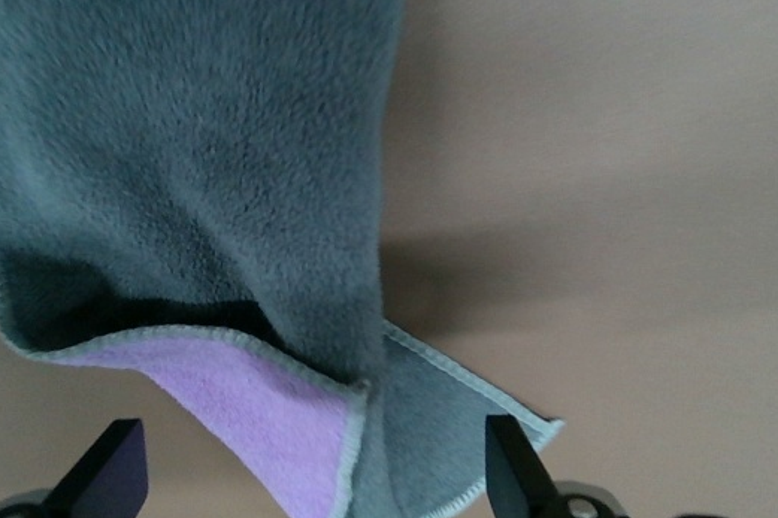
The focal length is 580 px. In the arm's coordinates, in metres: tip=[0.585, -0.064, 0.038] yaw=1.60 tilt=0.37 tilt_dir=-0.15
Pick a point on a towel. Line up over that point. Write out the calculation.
Towel: pixel (170, 91)
Spot straight below the gripper: (320, 407)
Offset right in the image: about -0.040 m
Offset up in the image: about 0.086 m
Image right, in the arm's axes = (cos(yaw), sin(yaw)) = (cos(1.60), sin(1.60)) = (-0.029, 1.000)
Image up, in the arm's axes = (-sin(yaw), cos(yaw)) = (-1.000, -0.029)
Move = offset right * image right + offset up * image up = -0.040 * (-0.029, 1.000) + 0.086 * (-1.000, -0.029) = (-0.085, -0.042) m
Goal = tip + move = (0.585, -0.064) + (-0.085, -0.042) = (0.500, -0.106) m
Length of the move = sqrt((-0.085)^2 + (-0.042)^2) = 0.095 m
Already lined up (within 0.02 m)? 0.095 >= 0.02, so no
